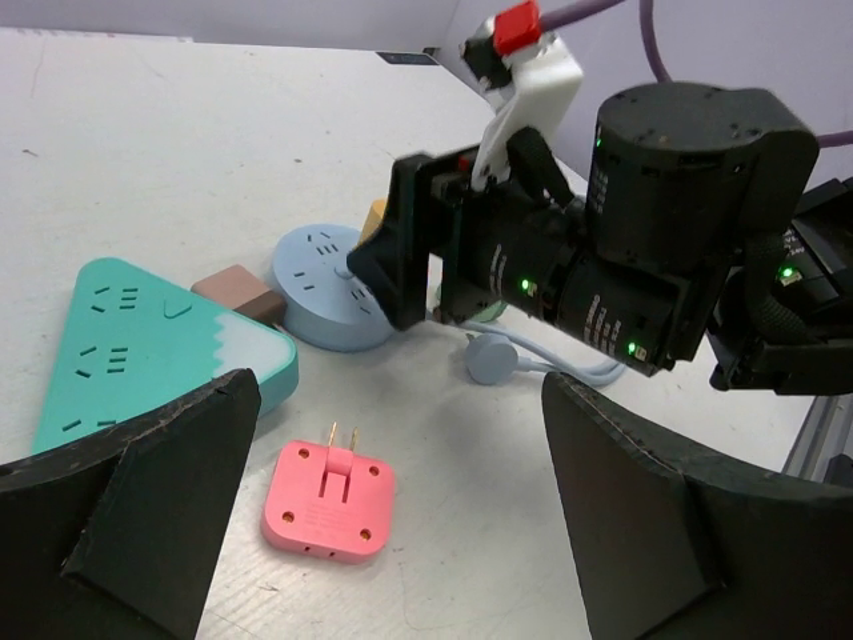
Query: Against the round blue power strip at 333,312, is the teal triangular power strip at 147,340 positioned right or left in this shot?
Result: left
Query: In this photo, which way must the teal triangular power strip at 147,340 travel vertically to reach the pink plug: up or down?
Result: down
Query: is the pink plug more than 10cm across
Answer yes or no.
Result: no
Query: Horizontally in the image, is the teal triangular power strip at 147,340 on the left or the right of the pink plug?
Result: left
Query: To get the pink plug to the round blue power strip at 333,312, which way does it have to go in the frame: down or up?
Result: up
